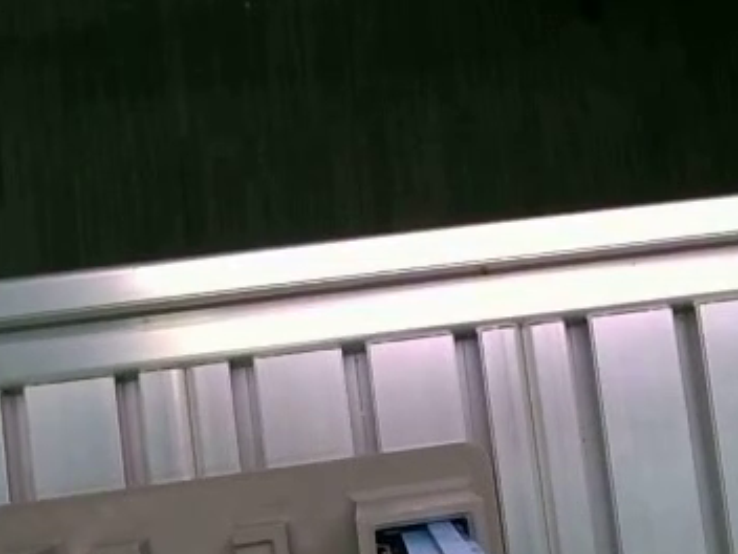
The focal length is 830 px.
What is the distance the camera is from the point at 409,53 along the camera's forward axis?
3.802 feet

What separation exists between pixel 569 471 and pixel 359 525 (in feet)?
0.276

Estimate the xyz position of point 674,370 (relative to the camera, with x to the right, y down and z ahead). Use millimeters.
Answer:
(110, 34, 291)

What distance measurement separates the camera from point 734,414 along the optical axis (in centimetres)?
28.9

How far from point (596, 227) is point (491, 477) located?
0.317 feet

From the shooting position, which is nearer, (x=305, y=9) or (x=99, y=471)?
(x=99, y=471)

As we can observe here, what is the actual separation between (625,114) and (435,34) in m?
0.284

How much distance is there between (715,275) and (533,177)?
0.848 metres

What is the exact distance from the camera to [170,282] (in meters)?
0.293

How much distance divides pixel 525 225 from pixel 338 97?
2.898 ft

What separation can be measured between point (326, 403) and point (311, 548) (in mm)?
49

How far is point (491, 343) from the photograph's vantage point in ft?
0.960

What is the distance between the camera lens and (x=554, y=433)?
11.32 inches

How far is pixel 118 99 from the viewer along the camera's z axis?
114.6cm

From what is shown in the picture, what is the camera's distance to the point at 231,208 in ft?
3.675

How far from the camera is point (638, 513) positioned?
283 mm

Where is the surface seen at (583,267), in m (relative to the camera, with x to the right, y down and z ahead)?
(0.078, -0.003, 0.297)

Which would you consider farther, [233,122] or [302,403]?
[233,122]

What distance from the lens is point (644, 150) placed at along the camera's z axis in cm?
113.7

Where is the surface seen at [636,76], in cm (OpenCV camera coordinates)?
(37.1, -27.6, 115.4)

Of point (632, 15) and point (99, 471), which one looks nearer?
point (99, 471)
